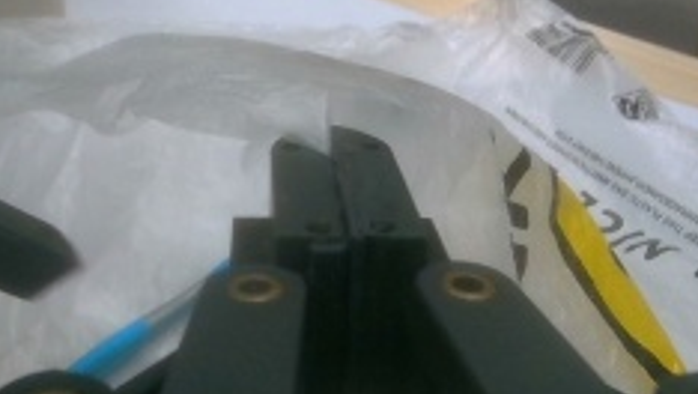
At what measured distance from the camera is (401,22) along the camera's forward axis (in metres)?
0.421

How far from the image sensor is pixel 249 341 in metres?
0.061

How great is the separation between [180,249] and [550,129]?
19.9 centimetres

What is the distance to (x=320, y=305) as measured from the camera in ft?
0.261

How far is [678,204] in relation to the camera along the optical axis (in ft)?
1.019

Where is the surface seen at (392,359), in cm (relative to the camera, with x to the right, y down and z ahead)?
(0.5, 1.9, 8.2)

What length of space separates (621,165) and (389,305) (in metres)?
0.278

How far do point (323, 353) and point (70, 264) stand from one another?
112 mm

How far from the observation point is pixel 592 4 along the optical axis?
1894mm

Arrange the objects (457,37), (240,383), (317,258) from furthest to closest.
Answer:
1. (457,37)
2. (317,258)
3. (240,383)

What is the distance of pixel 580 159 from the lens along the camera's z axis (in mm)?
339

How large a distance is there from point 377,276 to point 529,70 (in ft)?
1.022

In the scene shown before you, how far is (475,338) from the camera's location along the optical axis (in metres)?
0.063

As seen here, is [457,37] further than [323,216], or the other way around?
[457,37]

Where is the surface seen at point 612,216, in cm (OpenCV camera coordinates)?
(12.2, 0.8, 32.3)

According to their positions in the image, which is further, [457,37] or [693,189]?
[457,37]

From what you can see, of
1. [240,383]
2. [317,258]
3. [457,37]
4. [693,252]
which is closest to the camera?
[240,383]

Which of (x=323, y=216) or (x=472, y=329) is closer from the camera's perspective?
(x=472, y=329)

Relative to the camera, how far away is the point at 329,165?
101 mm

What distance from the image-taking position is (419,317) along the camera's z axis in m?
0.071

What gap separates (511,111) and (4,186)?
261 mm

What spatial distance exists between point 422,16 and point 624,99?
0.160 meters

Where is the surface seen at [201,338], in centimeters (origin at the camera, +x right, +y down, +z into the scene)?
(-1.4, 1.3, 6.1)
